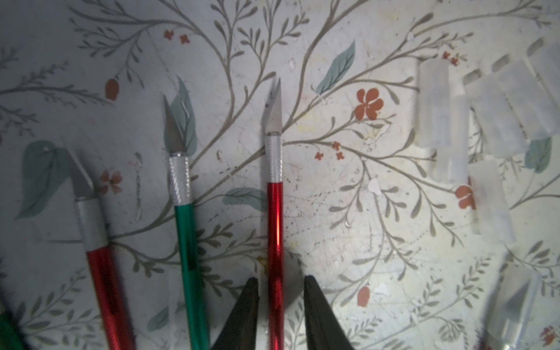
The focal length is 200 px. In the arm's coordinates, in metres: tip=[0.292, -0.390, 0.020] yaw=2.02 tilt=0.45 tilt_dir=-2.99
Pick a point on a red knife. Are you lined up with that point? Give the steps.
Red knife: pixel (276, 231)
Spot straight below the gripper: (279, 285)
Gap right in the picture ≈ -0.002 m
Gap up in the picture ≈ 0.026 m
Picture right, in the arm's axes = (cos(yaw), sin(yaw)) = (cos(2.02), sin(2.02)) = (-0.434, 0.901)
Picture up, in the arm's axes = (-sin(yaw), cos(yaw)) = (-0.901, -0.434)
Move = gap right × picture right + gap up × picture up = -0.002 × (-0.434, 0.901) + 0.026 × (-0.901, -0.434) = (-0.023, -0.013) m
Target = tip + move = (0.292, -0.390) + (-0.023, -0.013) = (0.269, -0.403) m
Distance to move = √((-0.023)² + (-0.013)²) = 0.026 m
Lined up (within 0.02 m)? 0.026 ≥ 0.02, so no
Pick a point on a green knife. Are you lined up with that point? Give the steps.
Green knife: pixel (185, 231)
Spot straight below the gripper: (279, 285)
Gap right in the picture ≈ -0.042 m
Gap up in the picture ≈ 0.028 m
Picture right, in the arm's axes = (cos(yaw), sin(yaw)) = (cos(2.02), sin(2.02)) = (-0.434, 0.901)
Picture up, in the arm's axes = (-sin(yaw), cos(yaw)) = (-0.901, -0.434)
Move = gap right × picture right + gap up × picture up = -0.042 × (-0.434, 0.901) + 0.028 × (-0.901, -0.434) = (-0.007, -0.050) m
Target = tip + move = (0.292, -0.390) + (-0.007, -0.050) = (0.285, -0.440) m
Distance to move = √((-0.007)² + (-0.050)²) = 0.050 m
Lined up (within 0.02 m)? 0.050 ≥ 0.02, so no
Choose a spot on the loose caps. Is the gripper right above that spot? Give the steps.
Loose caps: pixel (433, 102)
Spot straight below the gripper: (279, 285)
Gap right in the picture ≈ 0.078 m
Gap up in the picture ≈ 0.084 m
Picture right, in the arm's axes = (cos(yaw), sin(yaw)) = (cos(2.02), sin(2.02)) = (-0.434, 0.901)
Picture up, in the arm's axes = (-sin(yaw), cos(yaw)) = (-0.901, -0.434)
Move = gap right × picture right + gap up × picture up = 0.078 × (-0.434, 0.901) + 0.084 × (-0.901, -0.434) = (-0.110, 0.034) m
Target = tip + move = (0.292, -0.390) + (-0.110, 0.034) = (0.182, -0.356) m
Distance to move = √((-0.110)² + 0.034²) = 0.115 m
Lined up (within 0.02 m)? 0.115 ≥ 0.02, so no
